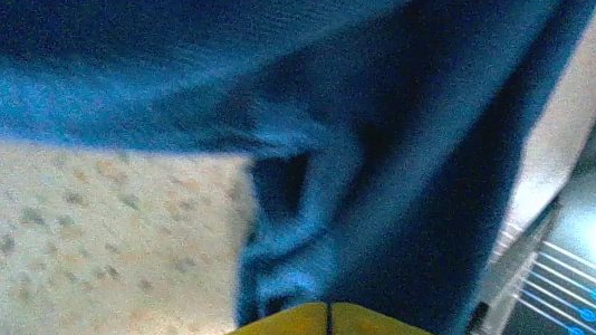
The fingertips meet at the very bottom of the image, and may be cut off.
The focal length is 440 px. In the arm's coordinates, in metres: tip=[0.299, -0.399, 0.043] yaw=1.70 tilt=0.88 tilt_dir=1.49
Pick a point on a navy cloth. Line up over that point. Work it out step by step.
Navy cloth: pixel (371, 45)
Where the gripper would land: (249, 263)
Error right in the image ≈ 0.041 m
Error up in the image ≈ 0.045 m
Image right, in the arm's axes = (cos(yaw), sin(yaw)) = (cos(1.70), sin(1.70)) = (-0.129, 0.992)
Image up, in the arm's axes = (-sin(yaw), cos(yaw)) = (-0.992, -0.129)
Move = error right × image right + error up × image up = 0.041 × (-0.129, 0.992) + 0.045 × (-0.992, -0.129) = (-0.050, 0.035) m
Target = tip + move = (0.299, -0.399) + (-0.050, 0.035) = (0.249, -0.364) m
Length of the move = √((-0.050)² + 0.035²) = 0.061 m
Lined up already (within 0.02 m)? 0.061 ≥ 0.02, so no
